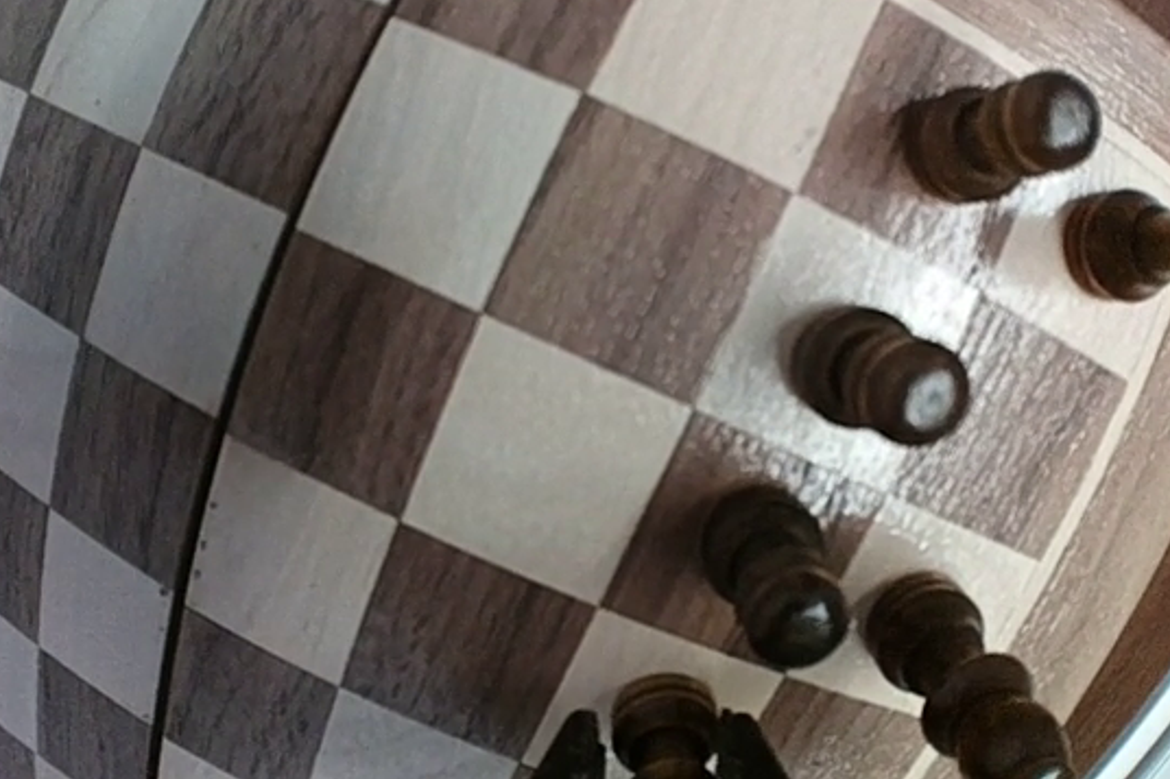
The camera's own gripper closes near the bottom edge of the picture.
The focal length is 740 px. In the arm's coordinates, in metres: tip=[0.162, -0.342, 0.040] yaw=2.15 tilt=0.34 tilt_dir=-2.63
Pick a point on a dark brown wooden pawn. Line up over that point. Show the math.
Dark brown wooden pawn: pixel (924, 631)
Spot straight below the gripper: (662, 743)
Error right in the image ≈ 0.035 m
Error up in the image ≈ 0.018 m
Image right, in the arm's axes = (cos(yaw), sin(yaw)) = (cos(2.15), sin(2.15)) = (-0.547, 0.837)
Image up, in the arm's axes = (-sin(yaw), cos(yaw)) = (-0.837, -0.547)
Move = error right * image right + error up * image up = 0.035 * (-0.547, 0.837) + 0.018 * (-0.837, -0.547) = (-0.034, 0.019) m
New position = tip + move = (0.162, -0.342) + (-0.034, 0.019) = (0.128, -0.323) m
Distance to move = sqrt((-0.034)^2 + 0.019^2) = 0.039 m
Lined up already (within 0.02 m)? 0.039 >= 0.02, so no
